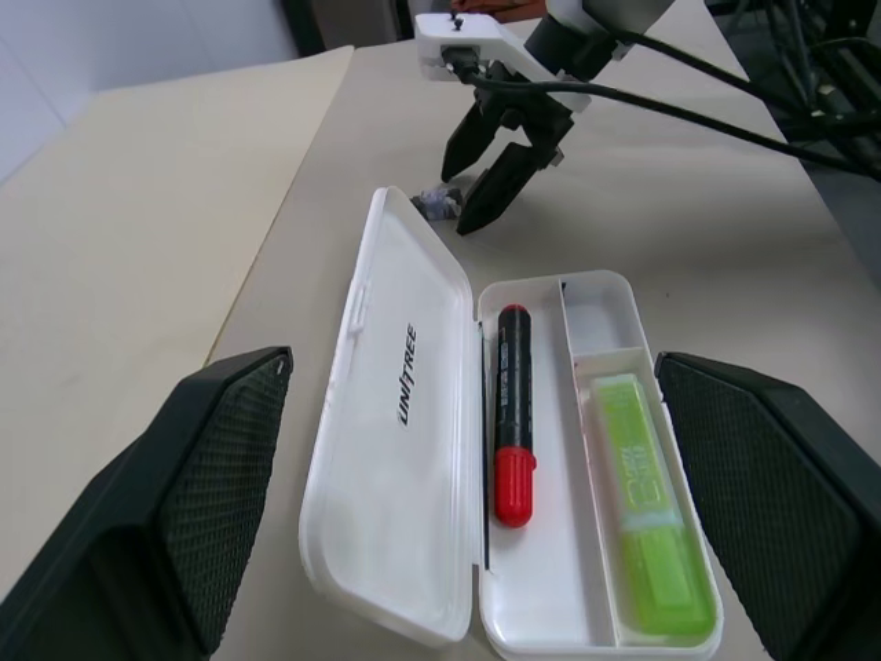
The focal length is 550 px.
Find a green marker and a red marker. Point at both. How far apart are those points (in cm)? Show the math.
Green marker: pixel (671, 599), depth ≈ 19.5 cm
Red marker: pixel (515, 462), depth ≈ 23.4 cm
Difference in the image plane ≈ 6.6 cm
Depth difference = 23.4 − 19.5 = 3.9 cm
Distance = √(difference in the image plane² + depth difference²) = √(6.6² + 3.9²) = 7.7 cm
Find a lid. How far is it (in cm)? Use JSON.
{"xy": [390, 517], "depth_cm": 18.0}
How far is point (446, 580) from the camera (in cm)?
19.8
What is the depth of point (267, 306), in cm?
35.9
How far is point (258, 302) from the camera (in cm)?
36.3
